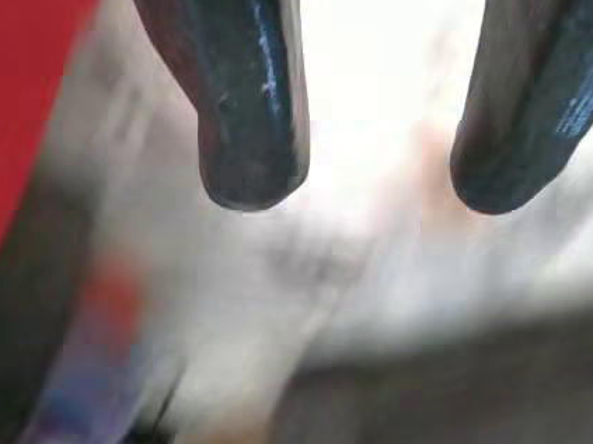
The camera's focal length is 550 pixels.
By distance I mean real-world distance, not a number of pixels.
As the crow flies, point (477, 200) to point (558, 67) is 1.6 inches.
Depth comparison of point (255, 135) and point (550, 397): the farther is point (550, 397).
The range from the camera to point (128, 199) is 37.2 inches.
